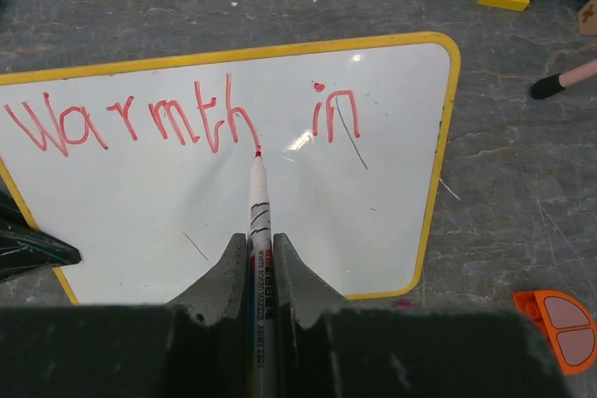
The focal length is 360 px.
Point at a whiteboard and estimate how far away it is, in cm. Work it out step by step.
Position in the image: (127, 184)
Opposite edges: (15, 198), (440, 161)
Apparent size = sqrt((440 - 15)^2 + (198 - 161)^2) = 427 px
Actual size ≈ 29.8 cm
Depth = focal length * actual size / apparent size = 360 * 29.8 / 427 = 25.1 cm
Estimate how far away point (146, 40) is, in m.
0.428
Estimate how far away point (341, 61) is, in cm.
20.7
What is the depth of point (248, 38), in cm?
42.1
